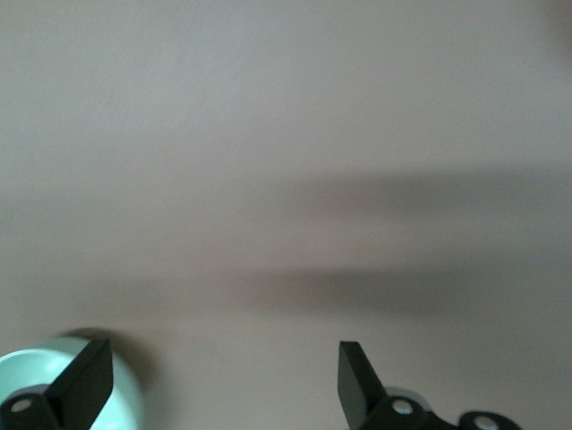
The horizontal offset in the image from the tool tip to the pale bowl at [113, 422] is 11.0cm to the left.
To be aimed dead at the pale bowl at [113, 422], I should move in my camera view down.
